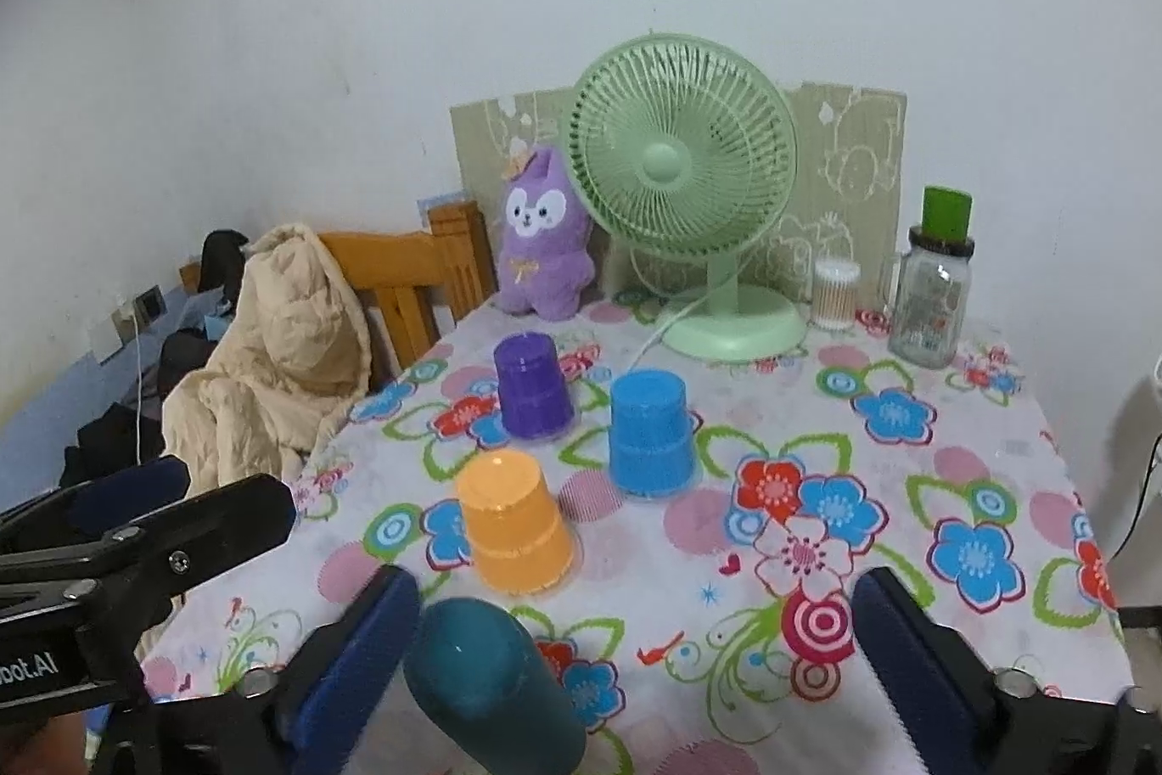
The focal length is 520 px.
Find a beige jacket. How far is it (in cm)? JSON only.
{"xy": [282, 379], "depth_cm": 74.4}
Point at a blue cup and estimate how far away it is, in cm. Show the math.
Pixel: (649, 421)
Endpoints: (652, 370), (652, 497)
Size in pixels = 497 − 370 = 127 px
Real size ≈ 9.1 cm
Distance from the camera = focal length × real size ÷ size in pixels = 520 × 9.1 ÷ 127 = 37.3 cm
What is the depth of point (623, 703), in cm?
25.9
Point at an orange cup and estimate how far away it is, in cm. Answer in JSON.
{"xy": [518, 532], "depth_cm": 29.3}
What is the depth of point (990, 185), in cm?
47.7
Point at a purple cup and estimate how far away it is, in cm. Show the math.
Pixel: (532, 387)
Endpoints: (524, 332), (541, 438)
Size in pixels = √((541 − 524)² + (438 − 332)²) = 107 px
Real size ≈ 9.2 cm
Distance from the camera = focal length × real size ÷ size in pixels = 520 × 9.2 ÷ 107 = 44.7 cm
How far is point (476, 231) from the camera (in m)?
0.689
